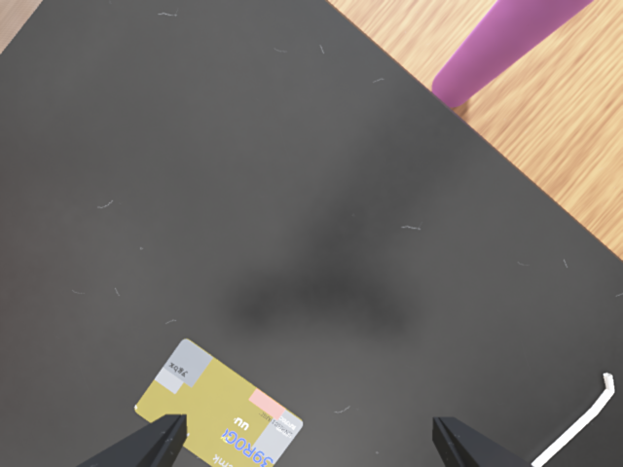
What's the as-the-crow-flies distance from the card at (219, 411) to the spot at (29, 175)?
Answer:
17.5 centimeters
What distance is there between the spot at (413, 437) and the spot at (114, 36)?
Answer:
28.5 centimeters
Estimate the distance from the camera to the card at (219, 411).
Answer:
22.0 centimeters
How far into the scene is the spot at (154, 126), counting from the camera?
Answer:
21.3 centimeters
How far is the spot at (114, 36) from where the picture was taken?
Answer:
21.1 centimeters
